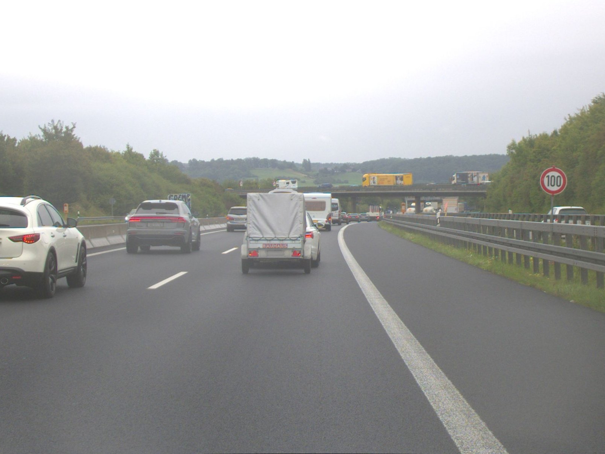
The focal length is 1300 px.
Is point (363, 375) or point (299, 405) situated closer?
point (299, 405)

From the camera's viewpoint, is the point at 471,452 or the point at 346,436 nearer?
the point at 471,452

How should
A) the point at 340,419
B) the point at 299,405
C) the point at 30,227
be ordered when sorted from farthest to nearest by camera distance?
the point at 30,227 → the point at 299,405 → the point at 340,419

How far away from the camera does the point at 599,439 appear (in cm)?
845

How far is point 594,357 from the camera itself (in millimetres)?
12918

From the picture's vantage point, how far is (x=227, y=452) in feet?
26.3

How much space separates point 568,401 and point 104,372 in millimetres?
4320

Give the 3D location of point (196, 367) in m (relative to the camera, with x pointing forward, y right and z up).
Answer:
(12.11, -0.99, -1.31)

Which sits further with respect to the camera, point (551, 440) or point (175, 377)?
point (175, 377)

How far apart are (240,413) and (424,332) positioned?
642cm

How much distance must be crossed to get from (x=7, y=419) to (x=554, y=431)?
3.80 meters

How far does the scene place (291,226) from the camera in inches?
1094

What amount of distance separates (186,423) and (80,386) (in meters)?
2.18

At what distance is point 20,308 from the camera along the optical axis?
1946 cm

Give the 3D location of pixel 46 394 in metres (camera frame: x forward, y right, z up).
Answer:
(10.36, -2.04, -1.32)

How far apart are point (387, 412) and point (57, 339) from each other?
19.7ft

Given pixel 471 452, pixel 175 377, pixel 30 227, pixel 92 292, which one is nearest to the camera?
pixel 471 452

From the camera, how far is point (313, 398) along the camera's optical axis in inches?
398

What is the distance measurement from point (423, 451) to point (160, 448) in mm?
1634

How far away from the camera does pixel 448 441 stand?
8.35m

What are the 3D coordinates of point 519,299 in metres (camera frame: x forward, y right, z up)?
(20.93, 3.51, -1.16)

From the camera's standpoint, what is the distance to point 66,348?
13598 mm

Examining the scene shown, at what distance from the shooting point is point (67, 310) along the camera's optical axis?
18.6 meters
